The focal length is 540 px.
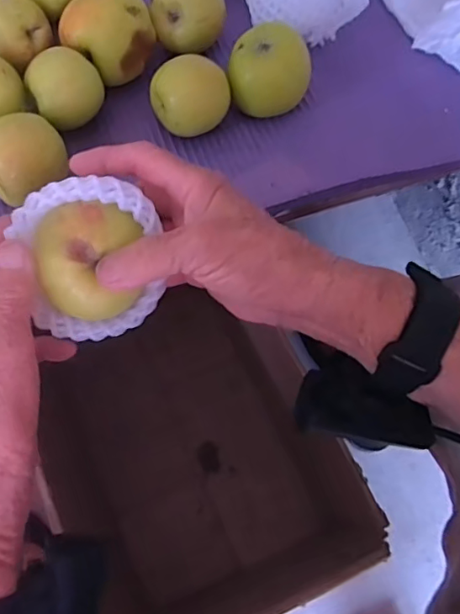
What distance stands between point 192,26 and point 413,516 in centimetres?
63.9

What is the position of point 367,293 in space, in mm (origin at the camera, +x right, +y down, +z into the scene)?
(65, -7, 266)

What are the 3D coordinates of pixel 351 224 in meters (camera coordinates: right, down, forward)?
(0.196, -0.135, 0.901)

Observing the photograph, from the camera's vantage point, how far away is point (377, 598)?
713 mm

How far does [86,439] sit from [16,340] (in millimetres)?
517

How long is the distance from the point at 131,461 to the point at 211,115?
1.633 feet

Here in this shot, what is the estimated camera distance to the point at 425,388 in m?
0.286

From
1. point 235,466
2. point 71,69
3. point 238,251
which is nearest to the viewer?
point 238,251

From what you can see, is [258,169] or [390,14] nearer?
[258,169]

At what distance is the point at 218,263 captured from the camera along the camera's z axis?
0.258 m

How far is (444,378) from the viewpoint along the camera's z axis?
0.914 ft

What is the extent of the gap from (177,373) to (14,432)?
54.0cm

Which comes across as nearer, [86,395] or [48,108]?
[48,108]

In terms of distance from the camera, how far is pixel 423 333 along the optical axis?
0.903 feet

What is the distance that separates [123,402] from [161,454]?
8.9 cm

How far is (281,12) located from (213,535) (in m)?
0.593

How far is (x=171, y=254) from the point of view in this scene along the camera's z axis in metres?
0.259

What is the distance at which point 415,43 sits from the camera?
1.498ft

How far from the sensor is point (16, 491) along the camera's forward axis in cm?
24.5

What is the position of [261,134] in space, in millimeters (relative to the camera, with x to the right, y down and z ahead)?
(24, -137, 428)

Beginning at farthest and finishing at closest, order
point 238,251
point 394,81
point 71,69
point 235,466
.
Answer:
1. point 235,466
2. point 394,81
3. point 71,69
4. point 238,251

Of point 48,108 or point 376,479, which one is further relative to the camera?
point 376,479

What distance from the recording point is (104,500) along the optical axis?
702mm
